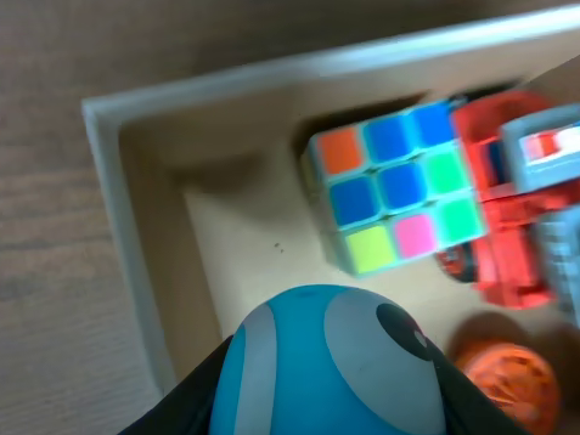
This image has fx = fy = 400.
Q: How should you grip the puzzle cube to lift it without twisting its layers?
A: Gently, squarely across two opposite faces.
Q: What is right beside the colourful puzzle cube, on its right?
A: A red and grey-blue plastic toy is right beside it.
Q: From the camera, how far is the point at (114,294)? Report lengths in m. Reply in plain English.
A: The range from the camera to the point at (114,294) is 0.196 m.
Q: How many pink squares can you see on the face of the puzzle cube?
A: Just one.
